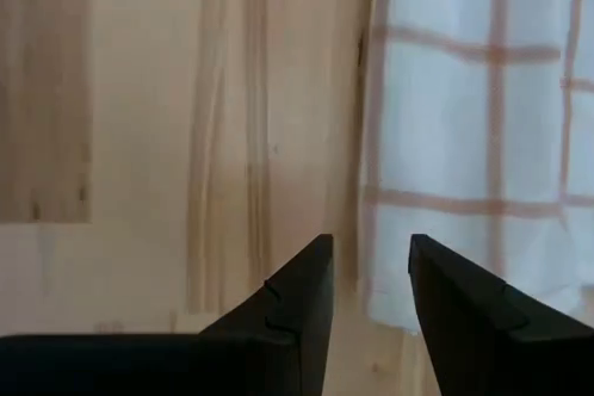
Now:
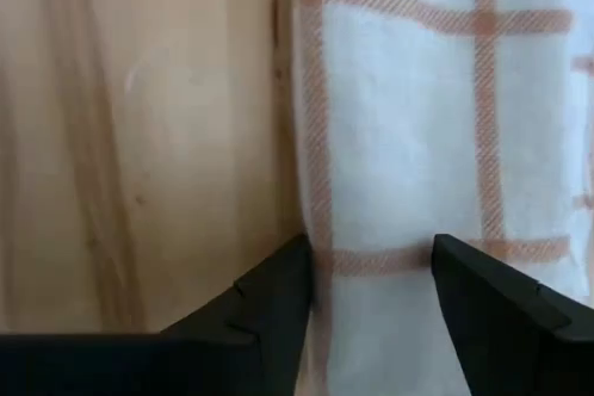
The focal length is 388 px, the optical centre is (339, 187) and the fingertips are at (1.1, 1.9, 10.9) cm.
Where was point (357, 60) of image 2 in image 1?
[403, 78]
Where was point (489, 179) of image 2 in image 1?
[494, 158]
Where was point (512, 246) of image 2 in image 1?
[508, 204]
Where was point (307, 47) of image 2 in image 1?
[374, 69]
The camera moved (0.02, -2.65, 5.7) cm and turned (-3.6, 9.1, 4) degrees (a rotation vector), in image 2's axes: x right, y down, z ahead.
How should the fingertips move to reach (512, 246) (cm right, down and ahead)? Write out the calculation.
Match in image 1: (508, 204)
Lens distortion: small
Without the rotation = (508, 204) rotated by (3.6, -9.1, -4) degrees = (439, 170)
Parallax in y = 170 - 246 = -76 px
Pixels from centre = 170 - 187 = -17 px
Depth = (focal length * move down - pixels from centre * move ahead) / parallax = (388 * (-2.65) - (-17) * 5.7) / (-76) = (-1028.2 - (-96.9)) / (-76) = -931.3 / (-76) = 12.3 cm
Right of the camera = (x - centre x) * depth / focal length = (512 - 339) * 12.3 / 388 = 5.5 cm
Down from the camera = (y - centre y) * depth / focal length = (246 - 187) * 12.3 / 388 = 1.9 cm
Offset = (right, down, depth) - fingertips = (5.5, 1.9, 12.3) - (1.1, 1.9, 10.9) = (4.4, 0.0, 1.4) cm
Between the fingers? maybe
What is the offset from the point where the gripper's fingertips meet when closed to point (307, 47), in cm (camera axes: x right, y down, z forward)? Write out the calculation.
Match in image 1: (374, 69)
Lens distortion: small
Without the rotation = (374, 69) rotated by (3.6, -9.1, -4) degrees = (303, 42)
Parallax in y = 42 - 47 = -5 px, too small to triangulate
Depth by eye: about 9.3 cm
Right of the camera = (x - centre x) * depth / focal length = (307 - 339) * 9.3 / 388 = -0.8 cm
Down from the camera = (y - centre y) * depth / focal length = (47 - 187) * 9.3 / 388 = -3.4 cm
Offset = (right, down, depth) - fingertips = (-0.8, -3.4, 9.3) - (1.1, 1.9, 10.9) = (-1.9, -5.3, -1.6) cm
Between the fingers? no
